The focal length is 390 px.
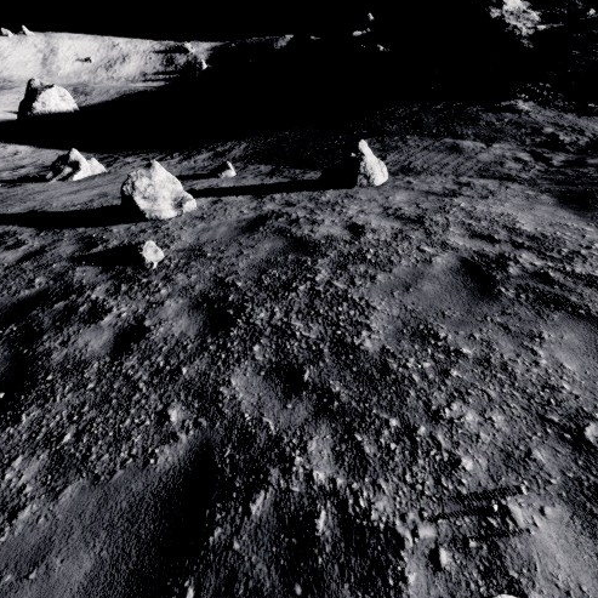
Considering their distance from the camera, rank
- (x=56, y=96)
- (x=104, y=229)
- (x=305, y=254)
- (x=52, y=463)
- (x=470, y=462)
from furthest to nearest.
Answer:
1. (x=56, y=96)
2. (x=104, y=229)
3. (x=305, y=254)
4. (x=52, y=463)
5. (x=470, y=462)

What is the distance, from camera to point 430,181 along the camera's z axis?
32.6 feet

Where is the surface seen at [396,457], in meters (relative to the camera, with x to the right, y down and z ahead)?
(0.66, 1.09, 2.69)

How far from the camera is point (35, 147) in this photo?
86.9 ft

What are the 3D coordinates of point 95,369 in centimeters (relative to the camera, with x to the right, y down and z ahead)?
(-207, 71, 381)

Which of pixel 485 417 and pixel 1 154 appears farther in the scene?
pixel 1 154

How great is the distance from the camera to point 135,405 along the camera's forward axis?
131 inches

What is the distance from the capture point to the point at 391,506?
2396 millimetres

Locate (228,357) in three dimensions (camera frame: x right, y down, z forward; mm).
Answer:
(-701, 578, 3803)

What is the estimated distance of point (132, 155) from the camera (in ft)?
69.8

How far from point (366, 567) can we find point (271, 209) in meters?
7.14

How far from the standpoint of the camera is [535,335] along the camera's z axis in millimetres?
3739

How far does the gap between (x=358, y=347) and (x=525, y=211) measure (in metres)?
5.16

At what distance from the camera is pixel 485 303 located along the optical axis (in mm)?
4257

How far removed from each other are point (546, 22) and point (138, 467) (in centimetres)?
3452

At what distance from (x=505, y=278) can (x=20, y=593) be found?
518 centimetres

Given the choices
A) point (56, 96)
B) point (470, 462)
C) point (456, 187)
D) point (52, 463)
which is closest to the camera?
point (470, 462)

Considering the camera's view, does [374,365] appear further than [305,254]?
No

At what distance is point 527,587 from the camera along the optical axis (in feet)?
6.54

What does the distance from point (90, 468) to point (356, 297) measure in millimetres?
3113

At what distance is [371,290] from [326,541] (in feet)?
9.69

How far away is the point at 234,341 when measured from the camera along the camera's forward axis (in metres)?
4.02

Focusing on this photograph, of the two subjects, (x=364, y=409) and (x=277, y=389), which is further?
(x=277, y=389)
